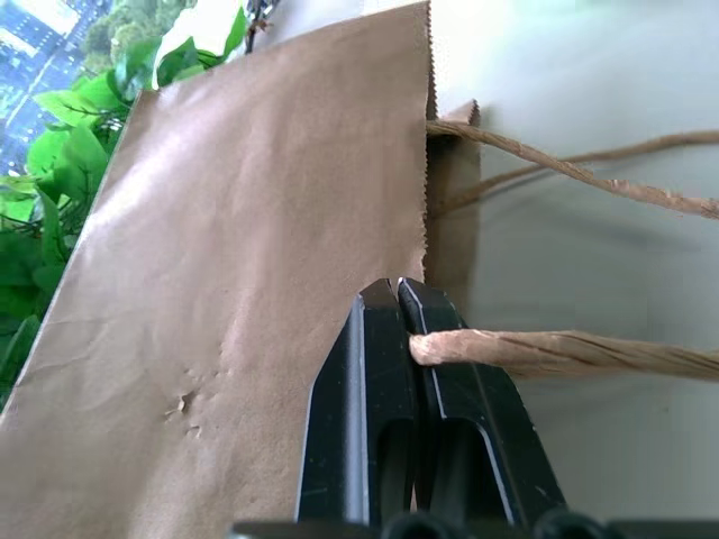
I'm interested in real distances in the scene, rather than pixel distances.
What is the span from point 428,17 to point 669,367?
0.134m

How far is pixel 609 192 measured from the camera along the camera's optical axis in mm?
125

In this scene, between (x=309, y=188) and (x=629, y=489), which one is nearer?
(x=629, y=489)

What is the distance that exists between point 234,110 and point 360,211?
3.41 inches

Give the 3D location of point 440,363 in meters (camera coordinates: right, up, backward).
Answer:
(0.012, -0.014, -0.068)

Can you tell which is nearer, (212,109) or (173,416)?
(173,416)

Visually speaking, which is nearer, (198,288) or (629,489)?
(629,489)

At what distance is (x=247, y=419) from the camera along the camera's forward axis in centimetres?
10.8

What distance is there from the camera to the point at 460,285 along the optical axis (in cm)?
12.8

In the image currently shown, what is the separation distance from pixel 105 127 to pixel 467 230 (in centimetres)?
33.6

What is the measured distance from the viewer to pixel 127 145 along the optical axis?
8.13 inches

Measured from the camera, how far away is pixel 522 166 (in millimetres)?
141

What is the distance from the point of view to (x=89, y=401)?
131 mm

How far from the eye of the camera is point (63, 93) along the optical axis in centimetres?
35.1

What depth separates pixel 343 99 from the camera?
0.148 m

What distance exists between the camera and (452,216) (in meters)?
0.140

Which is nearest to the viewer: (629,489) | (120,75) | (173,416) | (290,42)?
(629,489)

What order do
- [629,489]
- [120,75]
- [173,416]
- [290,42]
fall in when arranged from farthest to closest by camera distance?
[120,75] > [290,42] > [173,416] > [629,489]

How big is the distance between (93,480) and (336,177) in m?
0.110

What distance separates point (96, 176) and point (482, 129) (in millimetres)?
297

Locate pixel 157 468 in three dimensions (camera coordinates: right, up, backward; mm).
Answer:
(-52, -51, -113)

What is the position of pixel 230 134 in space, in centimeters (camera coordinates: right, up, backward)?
(-5.0, 5.4, -17.1)

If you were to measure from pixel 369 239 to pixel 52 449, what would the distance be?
110mm
